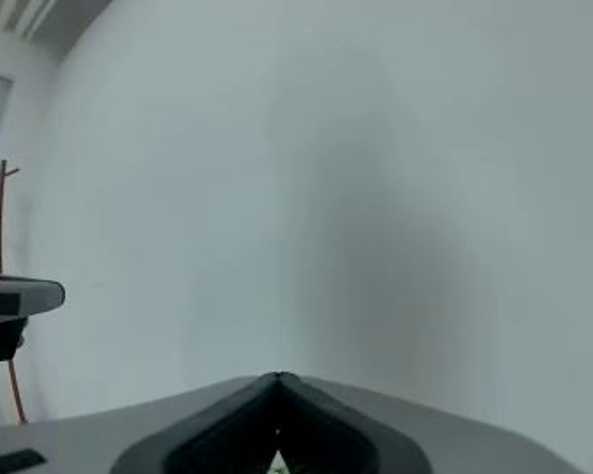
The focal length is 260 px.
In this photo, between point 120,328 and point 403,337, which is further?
point 120,328

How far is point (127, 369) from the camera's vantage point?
1.783 ft

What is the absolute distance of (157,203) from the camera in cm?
54.7

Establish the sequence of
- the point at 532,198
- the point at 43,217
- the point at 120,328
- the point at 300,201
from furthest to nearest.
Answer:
1. the point at 43,217
2. the point at 120,328
3. the point at 300,201
4. the point at 532,198

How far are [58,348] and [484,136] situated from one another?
4.081 feet

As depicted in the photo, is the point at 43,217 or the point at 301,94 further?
the point at 43,217

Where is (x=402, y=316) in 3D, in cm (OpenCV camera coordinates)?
(13.9, 10.3, 32.9)

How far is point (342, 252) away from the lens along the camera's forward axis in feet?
1.22

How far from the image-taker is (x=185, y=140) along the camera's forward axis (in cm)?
53.1

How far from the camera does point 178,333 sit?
0.49 m

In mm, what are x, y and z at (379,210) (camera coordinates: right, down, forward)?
(112, -36, 352)

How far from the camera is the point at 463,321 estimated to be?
0.29m

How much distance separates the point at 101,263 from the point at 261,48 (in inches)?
25.71

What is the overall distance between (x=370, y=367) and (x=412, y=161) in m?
0.29

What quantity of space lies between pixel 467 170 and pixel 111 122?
90.9cm

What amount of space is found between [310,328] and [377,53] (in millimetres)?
436

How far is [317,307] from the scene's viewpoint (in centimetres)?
38.1

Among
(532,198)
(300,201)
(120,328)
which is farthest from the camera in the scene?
(120,328)

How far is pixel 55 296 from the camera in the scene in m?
0.19

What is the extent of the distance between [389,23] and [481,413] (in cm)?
58.2

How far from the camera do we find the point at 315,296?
1.259 feet

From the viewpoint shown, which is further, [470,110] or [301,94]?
[301,94]

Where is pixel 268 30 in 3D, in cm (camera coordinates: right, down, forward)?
(-5.4, -41.8, 45.9)
